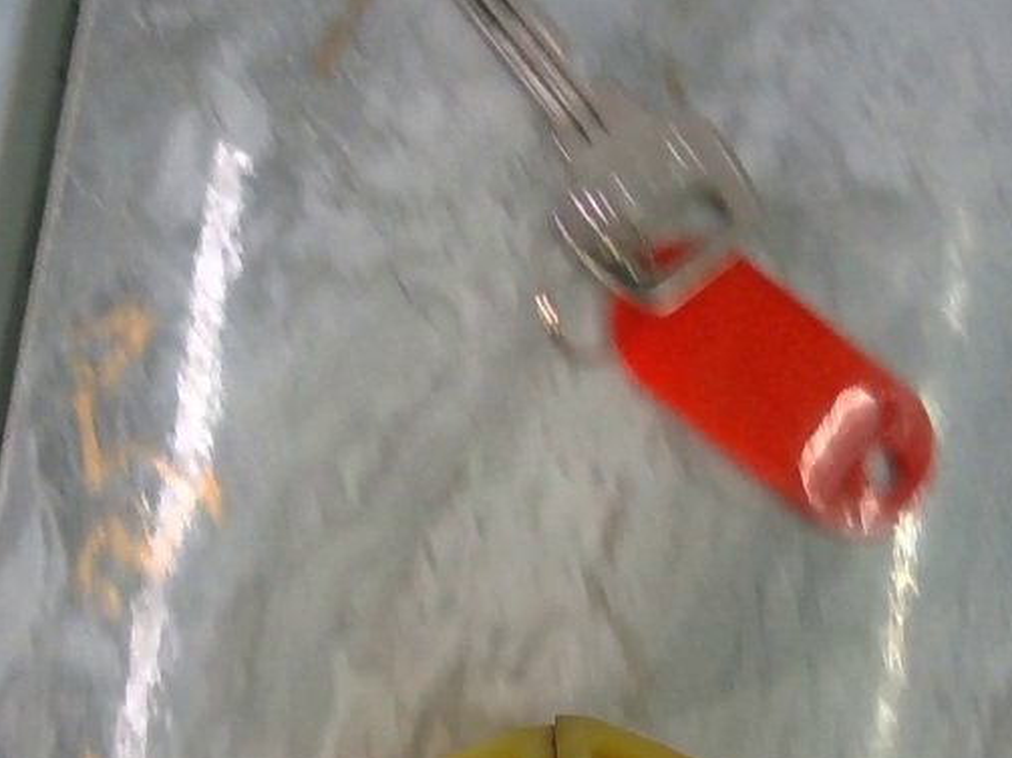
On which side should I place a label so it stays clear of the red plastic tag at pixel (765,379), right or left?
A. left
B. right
A
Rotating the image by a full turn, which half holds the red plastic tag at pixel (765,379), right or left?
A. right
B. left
A
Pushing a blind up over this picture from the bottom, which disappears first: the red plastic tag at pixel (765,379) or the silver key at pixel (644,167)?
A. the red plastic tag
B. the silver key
A
